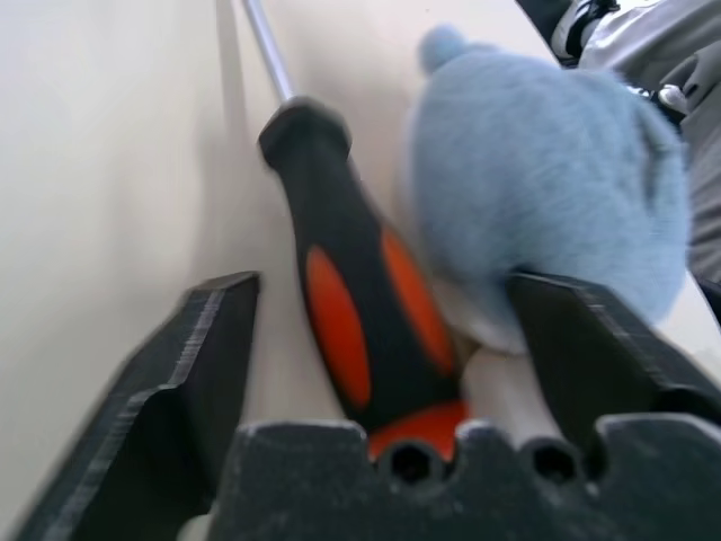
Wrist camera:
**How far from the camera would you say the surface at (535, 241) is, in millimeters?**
About 102 millimeters.

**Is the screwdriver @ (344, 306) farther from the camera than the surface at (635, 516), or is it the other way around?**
Farther: the screwdriver @ (344, 306)

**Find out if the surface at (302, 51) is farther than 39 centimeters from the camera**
No.

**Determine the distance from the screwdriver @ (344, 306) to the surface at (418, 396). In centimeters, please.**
approx 2.2 centimeters

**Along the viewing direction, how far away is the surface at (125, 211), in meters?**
I'd estimate 0.119 meters.

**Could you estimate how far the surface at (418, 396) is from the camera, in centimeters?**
The depth is 8.1 centimeters.

